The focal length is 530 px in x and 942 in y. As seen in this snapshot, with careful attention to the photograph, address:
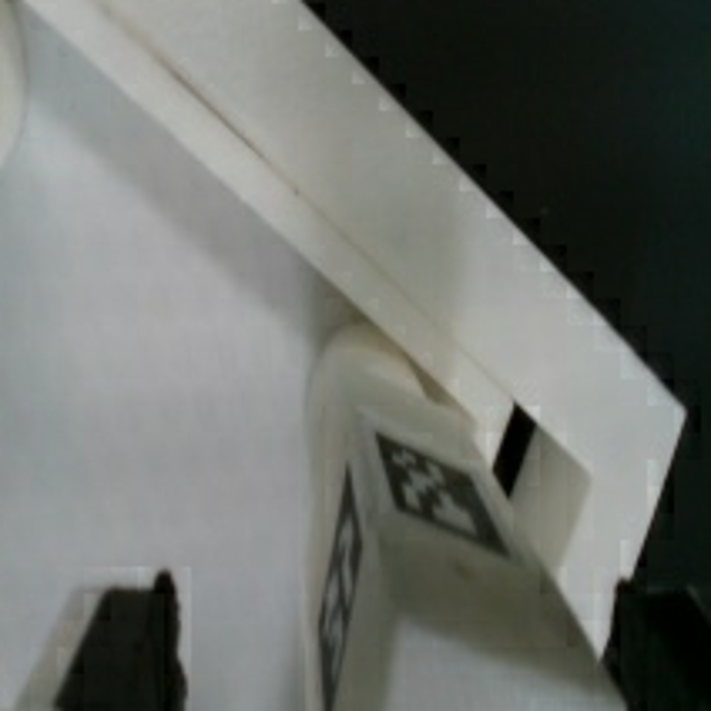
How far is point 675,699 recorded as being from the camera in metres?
0.071

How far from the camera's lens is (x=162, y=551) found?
6.05 inches

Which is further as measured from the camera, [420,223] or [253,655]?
[253,655]

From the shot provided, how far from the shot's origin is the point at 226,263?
14.4cm

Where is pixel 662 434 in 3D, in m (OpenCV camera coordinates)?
(0.081, 0.012, 0.140)

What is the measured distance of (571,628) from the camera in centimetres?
7.5

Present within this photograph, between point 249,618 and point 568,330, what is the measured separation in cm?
10.1

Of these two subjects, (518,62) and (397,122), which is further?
(518,62)

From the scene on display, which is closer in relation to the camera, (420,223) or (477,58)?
(420,223)

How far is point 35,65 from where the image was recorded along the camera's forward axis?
0.433 feet

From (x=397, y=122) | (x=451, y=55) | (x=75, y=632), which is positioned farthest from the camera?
(x=451, y=55)

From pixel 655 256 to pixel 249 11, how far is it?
12.7 cm

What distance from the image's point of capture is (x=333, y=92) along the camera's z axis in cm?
11.6

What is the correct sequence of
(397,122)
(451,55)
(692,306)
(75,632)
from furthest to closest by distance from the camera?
(692,306), (451,55), (397,122), (75,632)

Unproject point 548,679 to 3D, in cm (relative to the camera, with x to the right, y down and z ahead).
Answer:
(2.4, 2.3, 6.6)

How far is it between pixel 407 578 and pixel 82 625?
0.149 ft

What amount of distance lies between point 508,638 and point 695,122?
13.6 cm

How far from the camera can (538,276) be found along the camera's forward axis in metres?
0.128

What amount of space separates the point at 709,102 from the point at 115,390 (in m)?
0.178

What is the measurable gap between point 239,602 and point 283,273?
2.26 inches

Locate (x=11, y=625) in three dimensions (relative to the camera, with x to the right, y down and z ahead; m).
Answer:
(-0.098, 0.043, 0.152)

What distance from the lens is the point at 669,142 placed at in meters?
0.158

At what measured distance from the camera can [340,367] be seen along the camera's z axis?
12.9 centimetres
